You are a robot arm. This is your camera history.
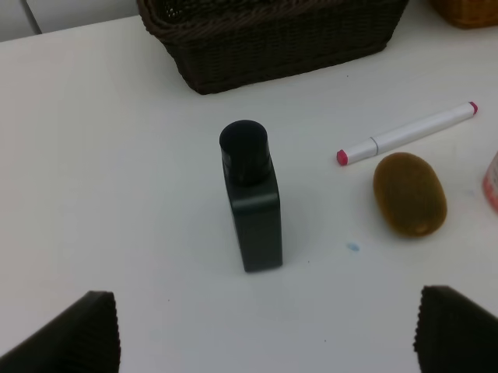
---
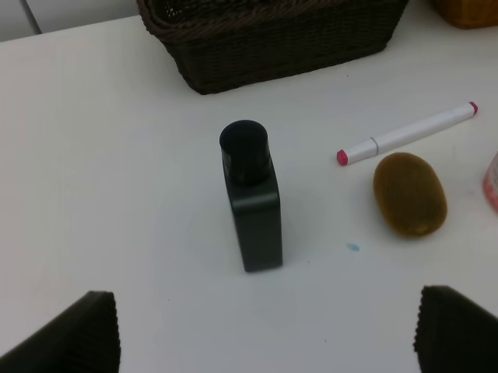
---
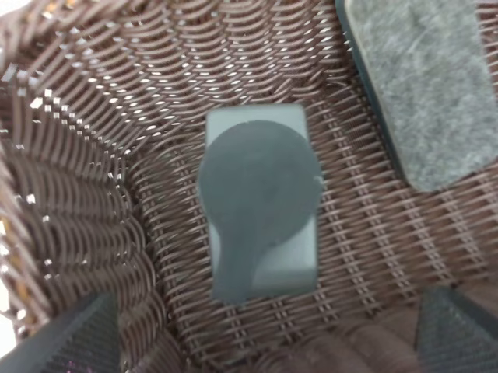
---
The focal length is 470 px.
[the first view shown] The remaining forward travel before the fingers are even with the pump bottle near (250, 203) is 7.4 inches.
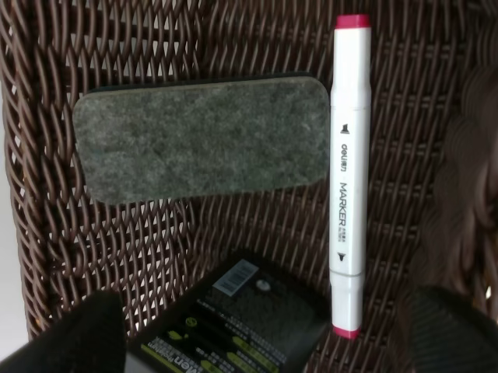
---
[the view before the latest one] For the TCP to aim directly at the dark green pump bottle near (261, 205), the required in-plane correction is 0.0 inches left and 1.0 inches up.
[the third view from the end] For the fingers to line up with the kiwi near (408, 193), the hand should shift 5.0 inches right.
